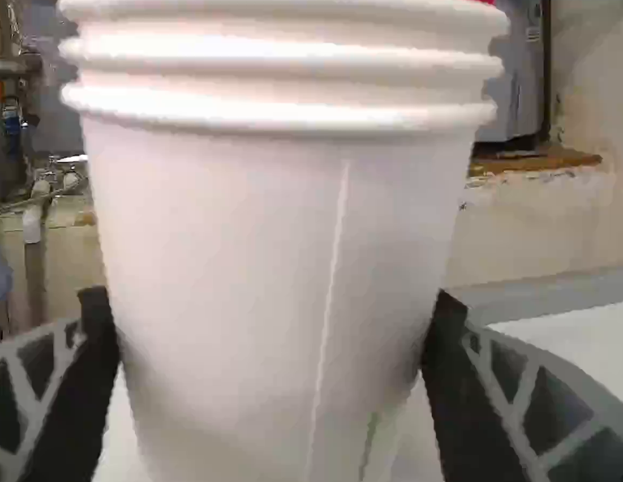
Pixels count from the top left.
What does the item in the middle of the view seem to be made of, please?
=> It seems to be made of paper.
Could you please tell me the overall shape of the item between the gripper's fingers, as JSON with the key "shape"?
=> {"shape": "tapered cylinder, wider at the top"}
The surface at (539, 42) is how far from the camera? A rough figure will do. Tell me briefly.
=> Its depth is about 54 inches.
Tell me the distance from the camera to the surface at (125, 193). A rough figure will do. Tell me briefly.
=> Approximately 3 inches.
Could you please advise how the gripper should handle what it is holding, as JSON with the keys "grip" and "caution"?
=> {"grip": "hold gently and evenly from both sides", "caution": "avoid squeezing hard, as the thin walls could crumple"}
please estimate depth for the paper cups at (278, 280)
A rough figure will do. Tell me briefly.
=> That's 3 inches.
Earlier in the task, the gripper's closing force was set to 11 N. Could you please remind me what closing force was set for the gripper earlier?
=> The gripper's closing force was set to 11 N.
